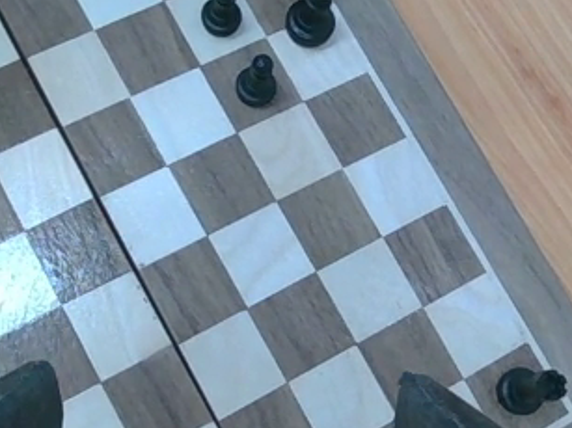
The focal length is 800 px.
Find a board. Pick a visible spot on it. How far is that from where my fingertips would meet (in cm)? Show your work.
Where the fingertips would meet: pixel (224, 386), depth ≈ 14.9 cm
Board: pixel (343, 267), depth ≈ 30.1 cm
Forward = object depth - fingertip depth = 30.1 - 14.9 = 15.2 cm
Right of the fingertips ≈ 3.9 cm
Down from the fingertips ≈ -2.6 cm
Straight-line distance = √(forward² + right² + down²) = √(15.2² + 3.9² + (-2.6)²) = 15.9 cm
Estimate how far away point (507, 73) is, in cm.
35.5
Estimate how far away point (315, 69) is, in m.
0.32
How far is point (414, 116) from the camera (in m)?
0.32
